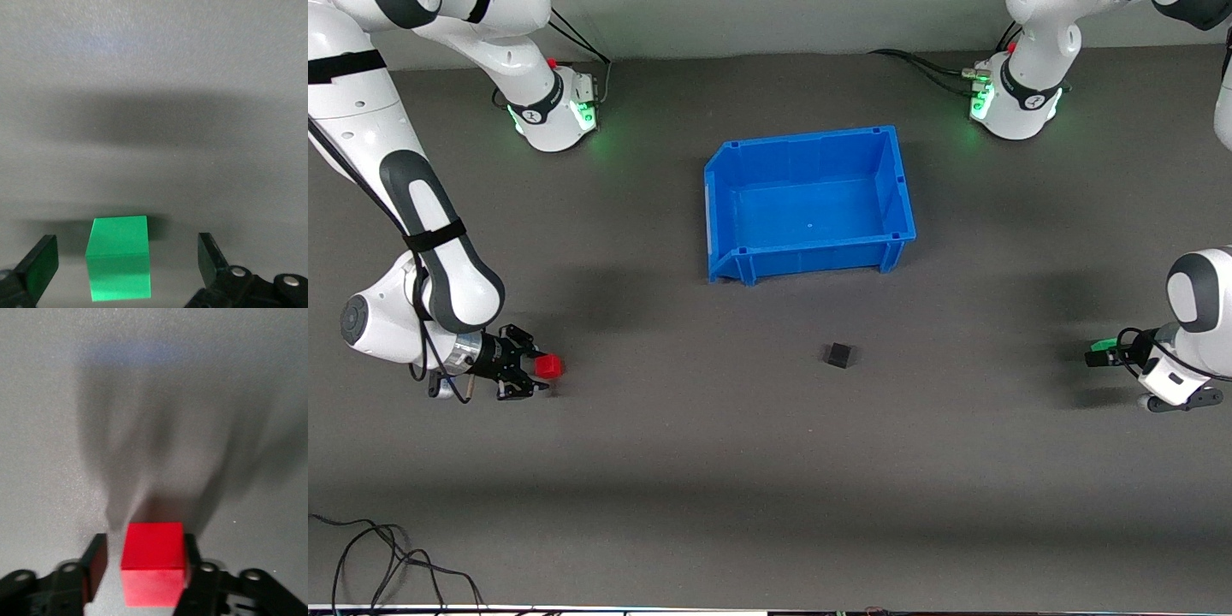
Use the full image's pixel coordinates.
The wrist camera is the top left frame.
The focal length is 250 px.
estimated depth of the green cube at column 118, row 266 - 5.4in.
